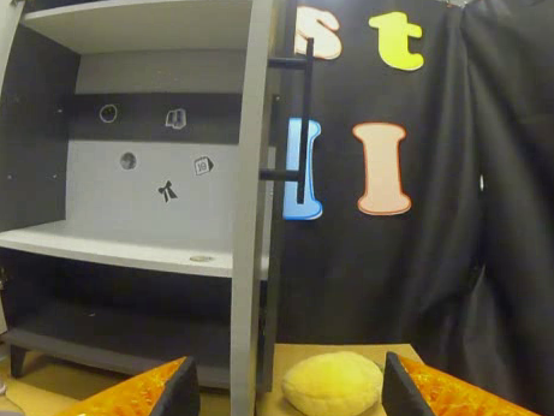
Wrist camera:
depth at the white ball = Can't see any white ball.
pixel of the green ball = Not in the image.
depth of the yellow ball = 59.6 centimetres.
